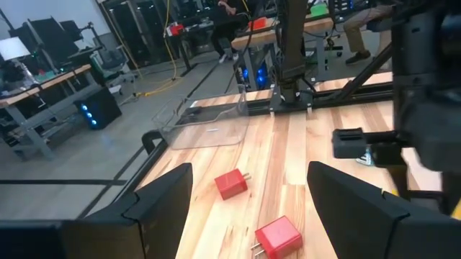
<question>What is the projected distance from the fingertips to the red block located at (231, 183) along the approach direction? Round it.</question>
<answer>0.31 metres</answer>
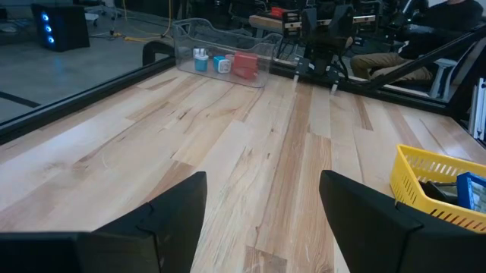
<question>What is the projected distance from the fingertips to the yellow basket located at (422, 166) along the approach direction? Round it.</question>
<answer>0.21 metres</answer>
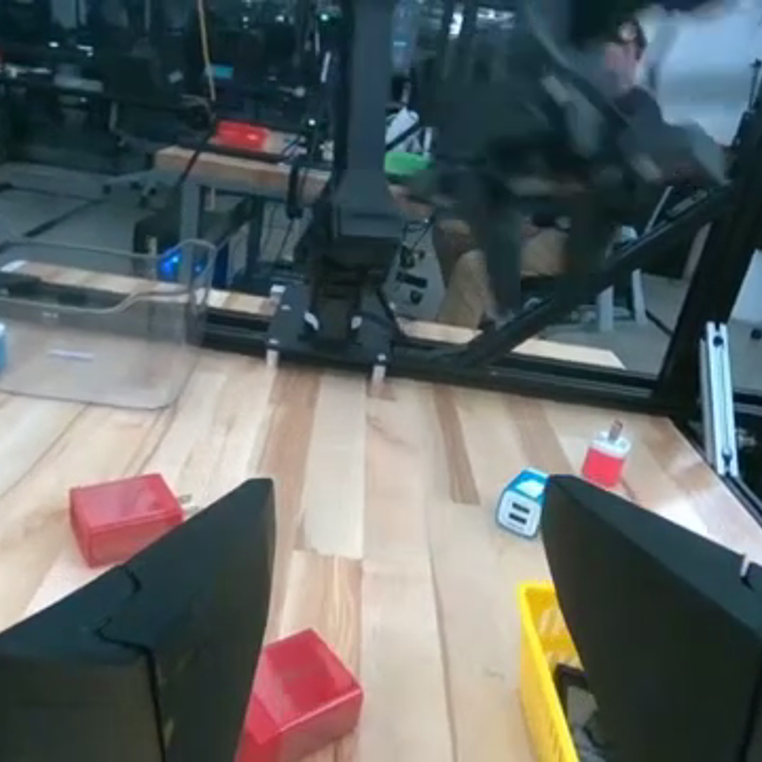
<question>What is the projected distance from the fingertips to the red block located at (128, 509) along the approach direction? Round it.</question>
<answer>0.26 metres</answer>
